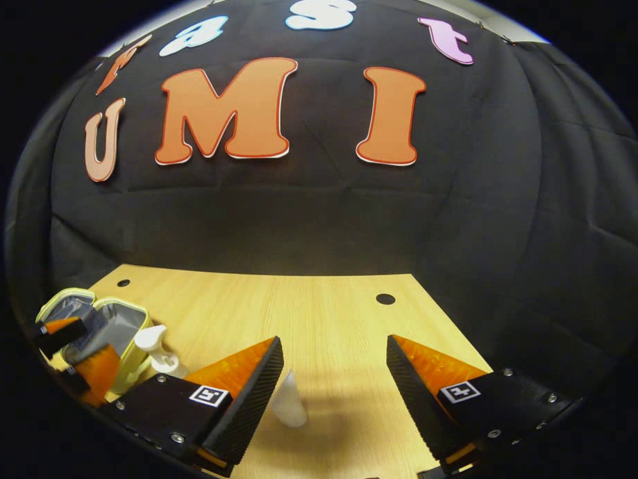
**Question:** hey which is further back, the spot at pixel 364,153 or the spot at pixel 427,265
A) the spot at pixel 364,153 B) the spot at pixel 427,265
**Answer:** B)

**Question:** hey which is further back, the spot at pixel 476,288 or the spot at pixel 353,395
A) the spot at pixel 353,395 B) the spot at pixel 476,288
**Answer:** B)

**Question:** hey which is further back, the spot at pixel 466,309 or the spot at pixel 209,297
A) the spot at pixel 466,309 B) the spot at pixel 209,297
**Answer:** A)

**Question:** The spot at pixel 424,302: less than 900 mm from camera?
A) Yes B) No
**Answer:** A)

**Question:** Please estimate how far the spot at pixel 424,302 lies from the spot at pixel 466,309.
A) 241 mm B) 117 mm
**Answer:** A)

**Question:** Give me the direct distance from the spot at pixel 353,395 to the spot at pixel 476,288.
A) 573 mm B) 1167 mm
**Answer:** A)

